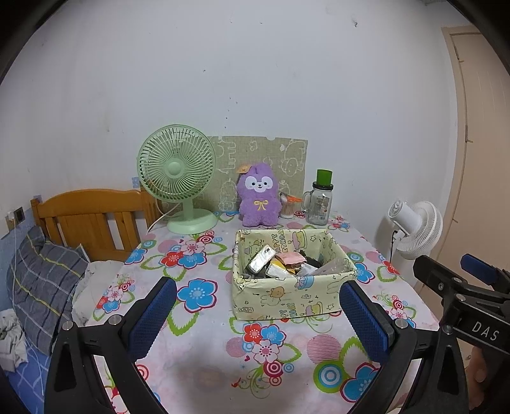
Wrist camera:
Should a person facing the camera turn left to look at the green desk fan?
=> No.
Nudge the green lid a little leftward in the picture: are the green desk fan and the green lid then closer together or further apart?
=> Closer together.
